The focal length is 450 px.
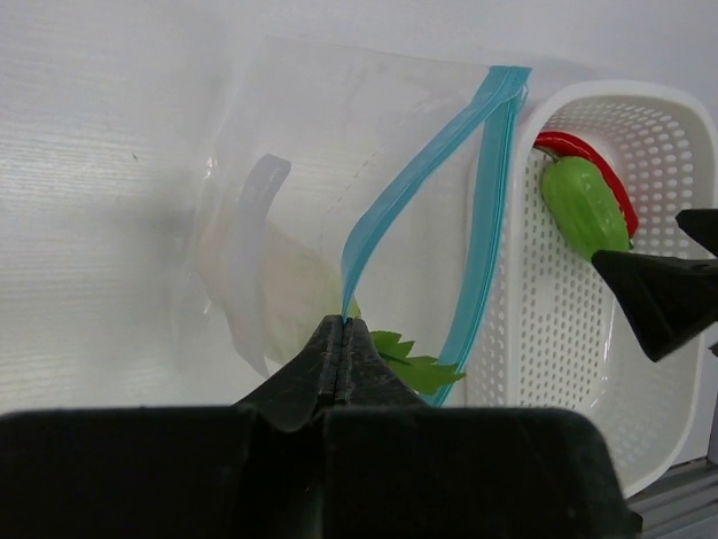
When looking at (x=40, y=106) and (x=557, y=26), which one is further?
(x=557, y=26)

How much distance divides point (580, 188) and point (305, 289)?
245 millimetres

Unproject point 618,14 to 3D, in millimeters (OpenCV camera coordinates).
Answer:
(248, -244, 426)

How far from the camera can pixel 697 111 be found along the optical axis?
0.36m

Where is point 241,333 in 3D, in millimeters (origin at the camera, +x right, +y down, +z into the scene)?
(-84, 45, 319)

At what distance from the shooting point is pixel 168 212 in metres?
0.29

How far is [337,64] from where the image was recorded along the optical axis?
0.32 metres

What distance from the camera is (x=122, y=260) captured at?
28.2 centimetres

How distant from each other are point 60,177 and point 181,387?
152 mm

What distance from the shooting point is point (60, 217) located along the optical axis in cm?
26.5

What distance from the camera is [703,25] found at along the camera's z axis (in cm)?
47.9

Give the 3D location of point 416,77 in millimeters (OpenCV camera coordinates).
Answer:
(45, -149, 349)

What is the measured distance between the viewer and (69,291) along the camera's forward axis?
0.27 meters

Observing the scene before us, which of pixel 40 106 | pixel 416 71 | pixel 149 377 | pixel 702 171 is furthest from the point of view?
pixel 702 171

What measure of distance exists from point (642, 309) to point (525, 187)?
0.17 metres

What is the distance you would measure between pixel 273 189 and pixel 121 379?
161 millimetres

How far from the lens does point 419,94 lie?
13.83 inches

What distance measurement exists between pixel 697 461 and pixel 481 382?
1.604 ft

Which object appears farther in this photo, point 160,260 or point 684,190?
point 684,190

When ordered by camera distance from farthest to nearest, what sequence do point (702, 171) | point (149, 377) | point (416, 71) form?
point (702, 171), point (416, 71), point (149, 377)

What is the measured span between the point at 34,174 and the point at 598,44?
1.544 feet

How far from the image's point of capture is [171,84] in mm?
280
